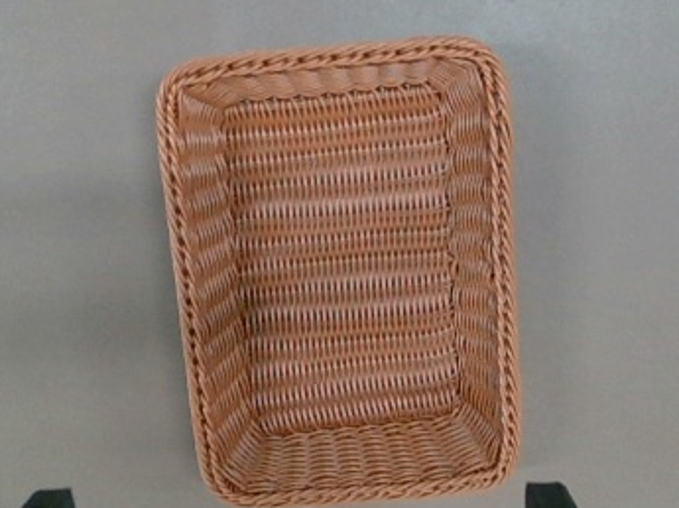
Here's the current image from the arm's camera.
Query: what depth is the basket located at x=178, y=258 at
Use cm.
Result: 54.6
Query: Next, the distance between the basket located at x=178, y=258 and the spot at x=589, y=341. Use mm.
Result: 335
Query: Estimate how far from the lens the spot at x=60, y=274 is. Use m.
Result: 0.618
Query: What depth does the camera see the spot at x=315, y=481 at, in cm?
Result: 60.4
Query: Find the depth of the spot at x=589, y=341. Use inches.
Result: 24.5
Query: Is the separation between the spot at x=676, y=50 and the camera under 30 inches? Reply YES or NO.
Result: YES
